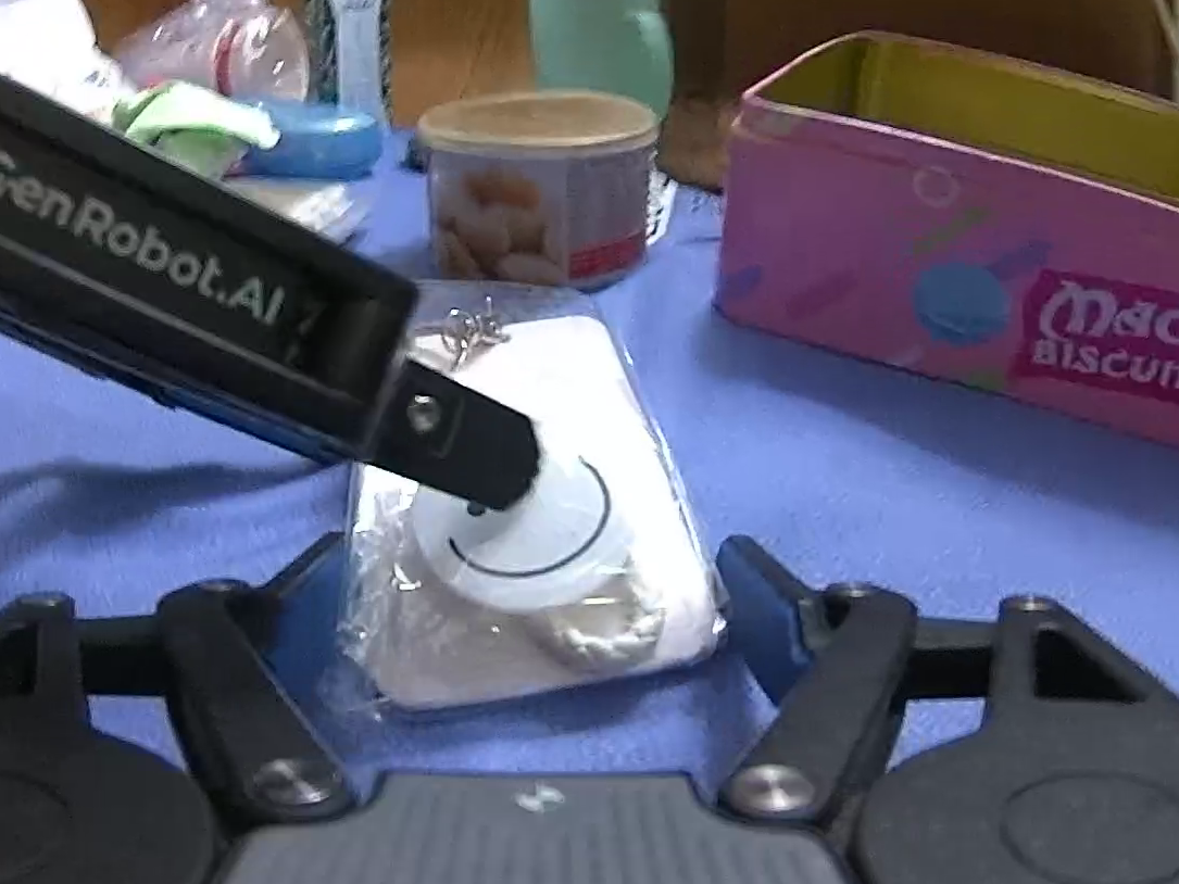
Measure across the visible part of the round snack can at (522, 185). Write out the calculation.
Physical size ≈ 7.5 cm
Edges: (428, 179), (648, 193)
Size in pixels = sqrt((648 - 428)^2 + (193 - 179)^2) = 220 px
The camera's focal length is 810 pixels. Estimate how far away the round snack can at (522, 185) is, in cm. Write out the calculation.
Depth = focal length * physical size / size in pixels = 810 * 7.5 / 220 = 27.6 cm
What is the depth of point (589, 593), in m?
0.126
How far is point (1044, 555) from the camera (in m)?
0.157
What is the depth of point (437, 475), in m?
0.117
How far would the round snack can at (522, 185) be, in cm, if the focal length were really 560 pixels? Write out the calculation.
Depth = focal length * physical size / size in pixels = 560 * 7.5 / 220 = 19.1 cm
